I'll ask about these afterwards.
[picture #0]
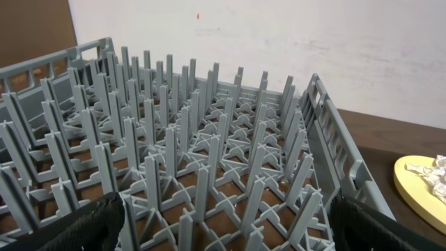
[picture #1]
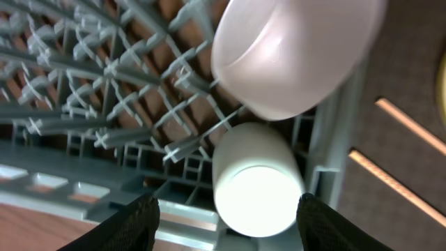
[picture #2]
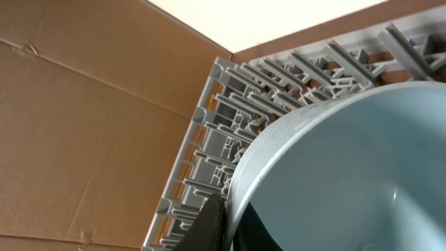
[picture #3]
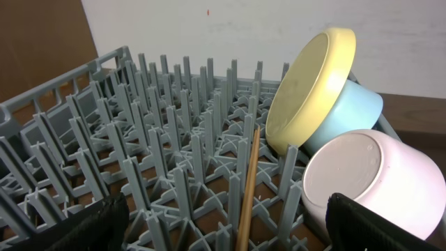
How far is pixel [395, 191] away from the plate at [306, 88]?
That's roughly 13.1 centimetres.

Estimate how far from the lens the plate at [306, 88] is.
It's 25.4 centimetres away.

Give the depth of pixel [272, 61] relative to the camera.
57.7 centimetres or so.

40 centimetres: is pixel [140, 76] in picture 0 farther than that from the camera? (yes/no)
yes

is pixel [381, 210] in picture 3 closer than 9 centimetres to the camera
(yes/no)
no

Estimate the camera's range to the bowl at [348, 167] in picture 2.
I'd say 13.7 centimetres.

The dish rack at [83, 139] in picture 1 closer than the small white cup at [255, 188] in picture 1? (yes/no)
no

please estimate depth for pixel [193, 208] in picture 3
Looks like 26.9 centimetres.

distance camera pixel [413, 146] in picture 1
Roughly 22.4 centimetres from the viewpoint.

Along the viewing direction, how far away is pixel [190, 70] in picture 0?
Roughly 49.9 centimetres.

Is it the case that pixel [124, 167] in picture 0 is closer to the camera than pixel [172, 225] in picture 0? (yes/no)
no

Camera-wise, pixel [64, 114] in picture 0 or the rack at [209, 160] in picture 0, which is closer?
The rack at [209, 160] in picture 0 is closer to the camera.

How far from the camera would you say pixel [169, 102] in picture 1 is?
About 24.1 centimetres from the camera.

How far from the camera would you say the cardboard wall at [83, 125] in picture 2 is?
52.6 centimetres, roughly.

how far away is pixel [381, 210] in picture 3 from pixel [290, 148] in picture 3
Straight line: 10.0 centimetres.

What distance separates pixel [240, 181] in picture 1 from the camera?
It's about 14.9 centimetres away.

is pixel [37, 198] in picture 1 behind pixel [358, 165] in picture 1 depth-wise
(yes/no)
no

